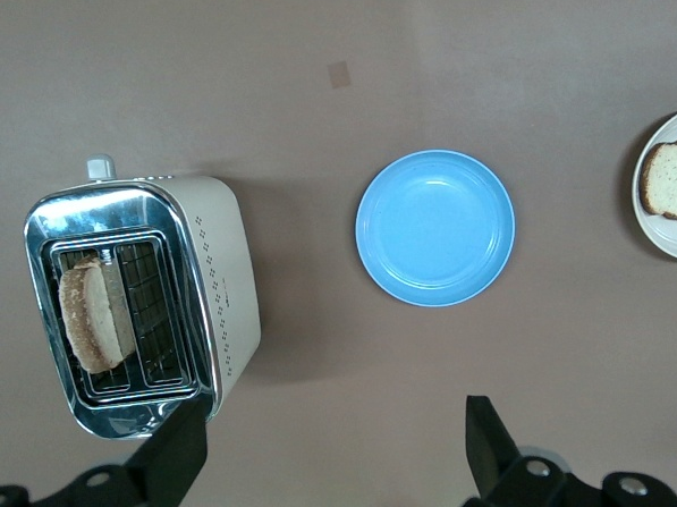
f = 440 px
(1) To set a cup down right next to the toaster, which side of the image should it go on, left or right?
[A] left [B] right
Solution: A
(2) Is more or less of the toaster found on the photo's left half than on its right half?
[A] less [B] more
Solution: B
